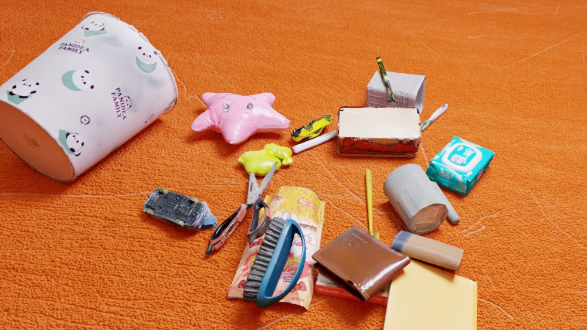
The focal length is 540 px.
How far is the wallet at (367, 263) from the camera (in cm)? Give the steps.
Edges: (329, 241), (391, 282)
Physical size across the line of sight ~ 11.5 cm
Size in the image = sqrt((391 - 329)**2 + (282 - 241)**2) = 74 px
Distance = focal length * physical size / size in the image = 540 * 11.5 / 74 = 83.9 cm
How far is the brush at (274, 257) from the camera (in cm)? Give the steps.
Edges: (294, 220), (259, 307)
Physical size across the line of sight ~ 14.0 cm
Size in the image = sqrt((294 - 259)**2 + (307 - 220)**2) = 94 px
Distance = focal length * physical size / size in the image = 540 * 14.0 / 94 = 80.4 cm
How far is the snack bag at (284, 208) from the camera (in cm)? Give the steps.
Edges: (298, 186), (281, 301)
Physical size across the line of sight ~ 19.0 cm
Size in the image = sqrt((298 - 281)**2 + (301 - 186)**2) = 116 px
Distance = focal length * physical size / size in the image = 540 * 19.0 / 116 = 88.4 cm
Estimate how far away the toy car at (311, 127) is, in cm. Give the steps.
Edges: (292, 138), (332, 117)
Physical size across the line of sight ~ 9.3 cm
Size in the image = sqrt((332 - 292)**2 + (138 - 117)**2) = 45 px
Distance = focal length * physical size / size in the image = 540 * 9.3 / 45 = 111.6 cm
